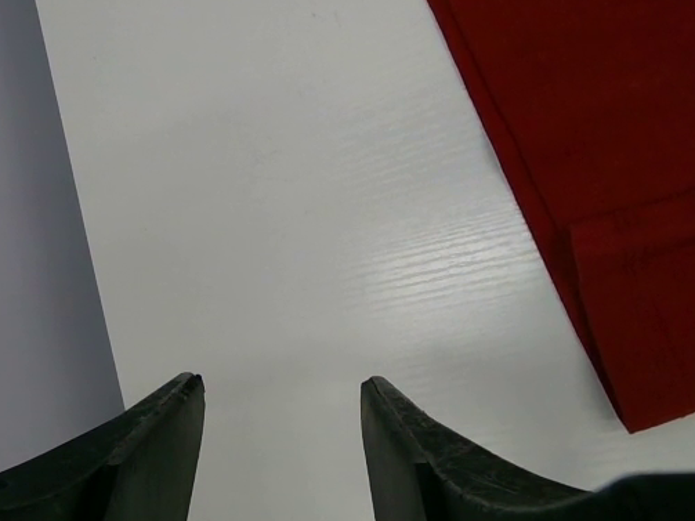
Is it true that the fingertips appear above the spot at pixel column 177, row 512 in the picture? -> Yes.
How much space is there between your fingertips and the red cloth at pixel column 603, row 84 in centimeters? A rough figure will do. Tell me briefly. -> About 20 centimetres from the red cloth.
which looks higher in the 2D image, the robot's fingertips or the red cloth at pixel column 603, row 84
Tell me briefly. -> The red cloth at pixel column 603, row 84 is higher in the 2D image.
